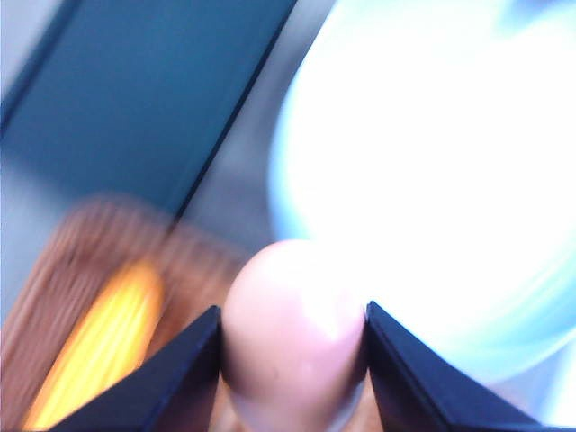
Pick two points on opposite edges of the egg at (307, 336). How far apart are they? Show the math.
True size ~ 3.4 cm
Edge pixels: (223, 336), (362, 336)
Apparent size = 362 - 223 = 139 px
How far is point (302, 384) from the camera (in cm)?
8.9
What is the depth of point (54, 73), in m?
0.315
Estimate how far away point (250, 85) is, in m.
0.310
